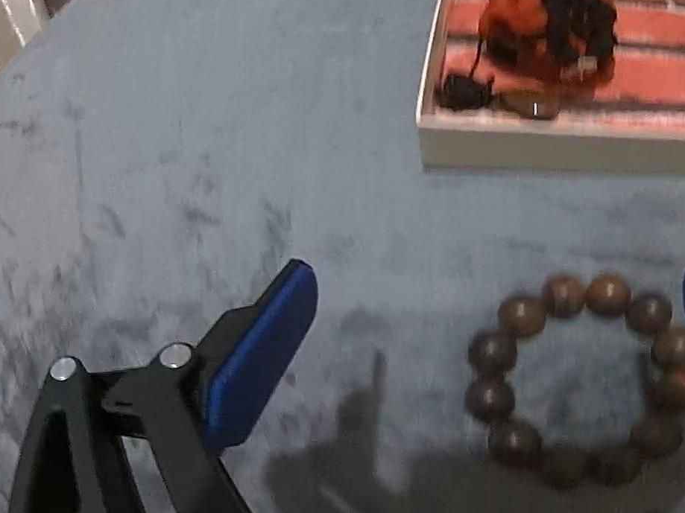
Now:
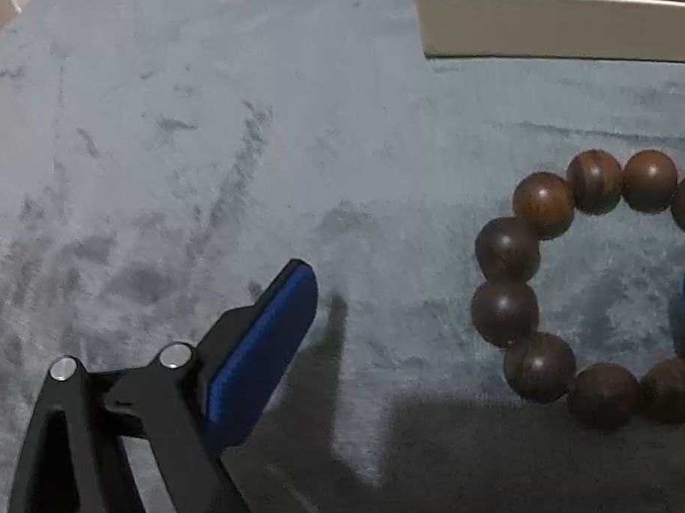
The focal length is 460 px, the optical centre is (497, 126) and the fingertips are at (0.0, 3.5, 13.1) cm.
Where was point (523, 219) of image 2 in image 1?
[505, 331]
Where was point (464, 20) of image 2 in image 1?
[458, 142]
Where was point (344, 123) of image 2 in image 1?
[354, 231]
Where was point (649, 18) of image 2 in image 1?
[620, 146]
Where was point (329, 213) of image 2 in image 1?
[347, 315]
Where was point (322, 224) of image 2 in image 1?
[341, 325]
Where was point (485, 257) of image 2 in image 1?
[475, 360]
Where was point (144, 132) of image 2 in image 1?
[169, 220]
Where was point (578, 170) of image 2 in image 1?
[549, 292]
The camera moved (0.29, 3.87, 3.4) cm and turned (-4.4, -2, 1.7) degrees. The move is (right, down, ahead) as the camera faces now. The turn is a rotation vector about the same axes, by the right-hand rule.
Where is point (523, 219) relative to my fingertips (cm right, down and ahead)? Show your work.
Same point in image 1: (505, 331)
Lens distortion: too large to triangulate
Depth by eye ≈ 14.4 cm
Right of the camera = (x − centre x) × depth / focal length = (523 − 497) × 14.4 / 460 = 0.8 cm
Down from the camera = (y − centre y) × depth / focal length = (219 − 126) × 14.4 / 460 = 2.9 cm
From the fingertips = (right, down, depth) − fingertips = (0.8, 2.9, 14.4) − (0.0, 3.5, 13.1) = (0.8, -0.6, 1.3) cm
If I closed now, would that point be between the fingertips? maybe
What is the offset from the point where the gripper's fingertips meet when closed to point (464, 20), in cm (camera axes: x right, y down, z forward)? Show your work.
Same point in image 1: (458, 142)
Lens distortion: small
With the camera's turn undone = (458, 142) rotated by (4.4, 2, -1.7) degrees = (474, 108)
Shift in y = 108 − 20 = 88 px
Pixels from centre = 108 − 126 = -18 px
Depth = (focal length × move down − pixels from centre × move ahead) / shift = (460 × 3.87 − (-18) × 3.4) / 88 = (1780.2 − (-61.2)) / 88 = 1841.4 / 88 = 20.9 cm
Right of the camera = (x − centre x) × depth / focal length = (464 − 497) × 20.9 / 460 = -1.5 cm
Down from the camera = (y − centre y) × depth / focal length = (20 − 126) × 20.9 / 460 = -4.8 cm
From the fingertips = (right, down, depth) − fingertips = (-1.5, -4.8, 20.9) − (0.0, 3.5, 13.1) = (-1.5, -8.3, 7.8) cm
If I closed now, would that point be between the fingertips? no
